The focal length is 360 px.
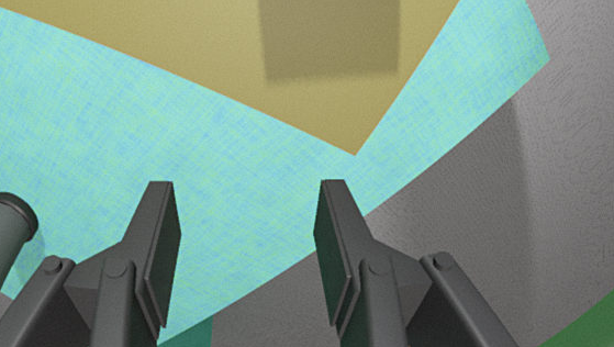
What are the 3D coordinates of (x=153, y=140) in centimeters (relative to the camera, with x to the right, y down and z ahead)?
(-17.3, -3.8, 37.6)

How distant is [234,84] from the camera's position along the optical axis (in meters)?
0.354

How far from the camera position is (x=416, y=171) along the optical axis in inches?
17.94

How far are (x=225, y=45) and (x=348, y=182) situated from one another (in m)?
0.225

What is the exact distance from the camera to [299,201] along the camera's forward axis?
0.456m

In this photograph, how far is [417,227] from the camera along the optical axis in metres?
1.668

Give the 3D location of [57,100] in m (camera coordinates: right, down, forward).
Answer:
(-0.278, -0.083, 0.326)

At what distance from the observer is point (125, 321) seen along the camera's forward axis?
0.169ft

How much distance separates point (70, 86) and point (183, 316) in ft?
1.455

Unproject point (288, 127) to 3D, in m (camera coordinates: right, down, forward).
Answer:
(-0.020, -0.050, 0.393)

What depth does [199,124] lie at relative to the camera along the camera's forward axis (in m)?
0.374

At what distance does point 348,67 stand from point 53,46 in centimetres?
31.8

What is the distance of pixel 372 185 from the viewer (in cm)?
45.7

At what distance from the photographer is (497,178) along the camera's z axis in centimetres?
156.9

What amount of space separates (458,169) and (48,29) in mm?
1545

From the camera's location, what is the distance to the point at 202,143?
0.388 m
